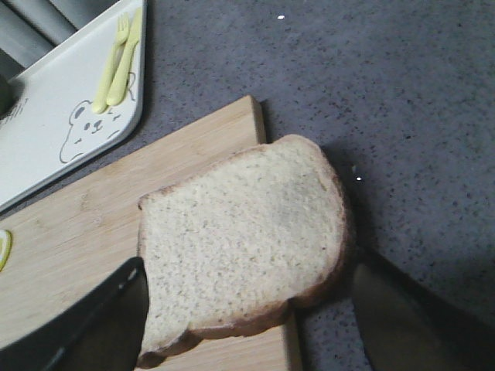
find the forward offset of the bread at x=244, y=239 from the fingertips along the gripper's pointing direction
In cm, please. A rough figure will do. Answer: 9cm.
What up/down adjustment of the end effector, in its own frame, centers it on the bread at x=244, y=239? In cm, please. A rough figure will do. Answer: Down: 4cm.
